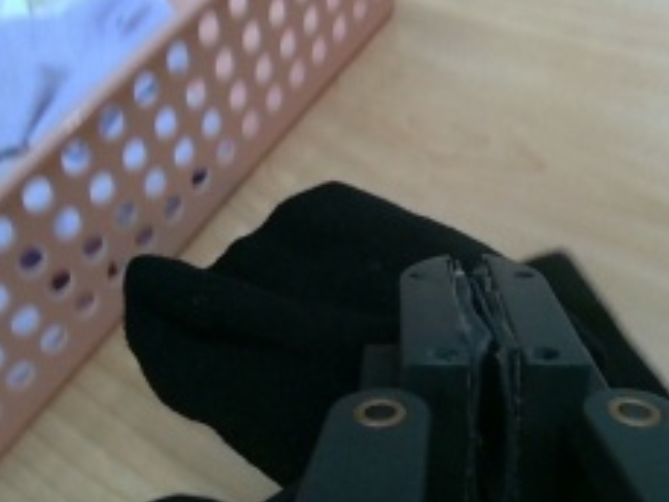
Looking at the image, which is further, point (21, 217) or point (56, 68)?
point (56, 68)

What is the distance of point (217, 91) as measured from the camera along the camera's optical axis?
0.231 m

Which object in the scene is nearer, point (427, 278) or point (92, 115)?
point (427, 278)

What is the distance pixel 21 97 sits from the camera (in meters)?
0.305

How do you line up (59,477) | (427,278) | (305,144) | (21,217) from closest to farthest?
1. (427,278)
2. (21,217)
3. (59,477)
4. (305,144)

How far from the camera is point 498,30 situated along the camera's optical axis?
285 mm

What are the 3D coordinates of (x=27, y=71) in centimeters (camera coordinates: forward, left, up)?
(31.0, 13.8, 8.2)

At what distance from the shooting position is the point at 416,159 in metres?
0.258

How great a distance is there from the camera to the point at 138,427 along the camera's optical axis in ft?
0.737

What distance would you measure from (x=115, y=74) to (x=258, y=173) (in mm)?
85

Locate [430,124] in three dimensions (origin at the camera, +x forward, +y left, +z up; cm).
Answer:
(26.6, -4.1, 5.3)

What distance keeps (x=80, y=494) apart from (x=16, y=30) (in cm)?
22.5

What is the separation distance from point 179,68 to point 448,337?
0.160 meters

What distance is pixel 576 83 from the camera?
0.260 meters

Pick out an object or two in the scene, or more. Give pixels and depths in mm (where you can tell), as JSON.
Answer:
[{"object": "basket", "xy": [232, 97], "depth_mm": 243}, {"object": "black sock", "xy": [290, 316]}]

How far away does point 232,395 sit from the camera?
16.8 cm

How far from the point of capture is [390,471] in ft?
0.197

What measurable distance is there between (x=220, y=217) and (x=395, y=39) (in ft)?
0.383
